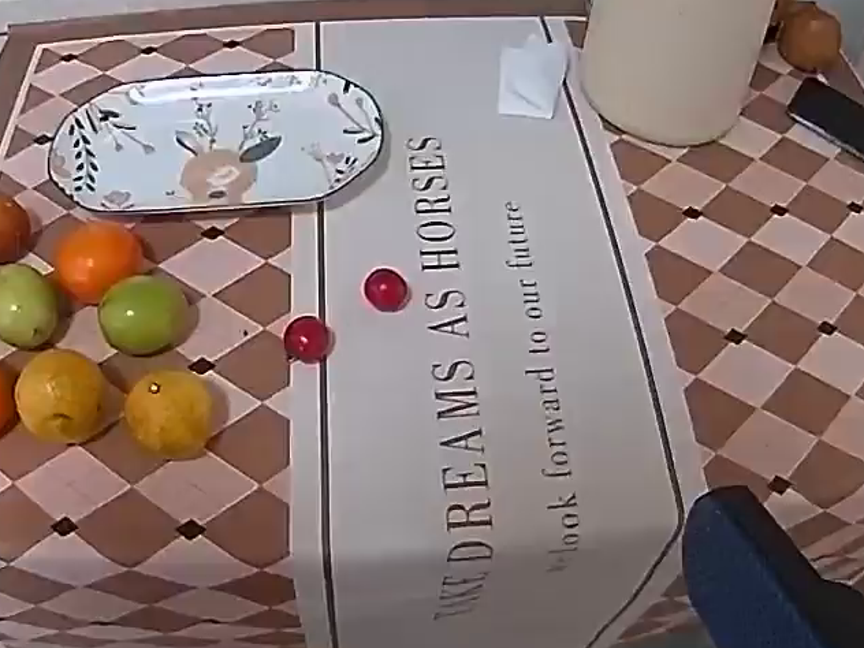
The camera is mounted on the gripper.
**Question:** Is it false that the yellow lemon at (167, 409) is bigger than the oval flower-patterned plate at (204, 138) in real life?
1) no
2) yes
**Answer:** 2)

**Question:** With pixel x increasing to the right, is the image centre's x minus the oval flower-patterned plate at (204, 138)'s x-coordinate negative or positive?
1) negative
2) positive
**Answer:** 2)

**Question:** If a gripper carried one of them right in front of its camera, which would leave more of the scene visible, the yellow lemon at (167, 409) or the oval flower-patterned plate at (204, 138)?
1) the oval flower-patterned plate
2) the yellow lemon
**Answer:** 2)

